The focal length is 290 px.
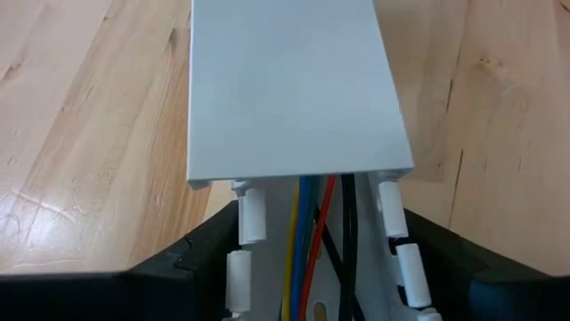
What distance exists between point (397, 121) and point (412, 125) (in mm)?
58

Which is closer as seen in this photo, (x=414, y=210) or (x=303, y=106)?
(x=303, y=106)

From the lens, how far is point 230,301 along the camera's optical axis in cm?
7.0

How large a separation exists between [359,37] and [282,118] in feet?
0.12

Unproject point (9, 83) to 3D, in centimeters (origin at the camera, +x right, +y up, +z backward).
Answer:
(-14.8, 4.3, -15.2)

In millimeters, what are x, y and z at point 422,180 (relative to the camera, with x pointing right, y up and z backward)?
(58, -7, -123)

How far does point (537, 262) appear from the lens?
0.365 feet

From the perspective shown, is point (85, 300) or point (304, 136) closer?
point (85, 300)

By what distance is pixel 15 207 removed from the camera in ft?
0.44

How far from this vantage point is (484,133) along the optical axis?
126 mm

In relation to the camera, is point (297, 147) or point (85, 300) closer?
point (85, 300)

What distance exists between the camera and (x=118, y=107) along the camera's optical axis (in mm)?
143

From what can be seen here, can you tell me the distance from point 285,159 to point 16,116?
0.519 feet

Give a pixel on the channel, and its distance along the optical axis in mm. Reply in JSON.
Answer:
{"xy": [251, 218], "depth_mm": 76}

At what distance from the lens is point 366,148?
0.08 m

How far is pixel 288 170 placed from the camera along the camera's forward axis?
0.07m

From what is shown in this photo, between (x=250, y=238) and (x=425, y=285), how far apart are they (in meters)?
0.04

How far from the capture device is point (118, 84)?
0.481 feet

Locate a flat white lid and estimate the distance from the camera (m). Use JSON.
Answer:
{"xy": [285, 89], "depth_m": 0.081}
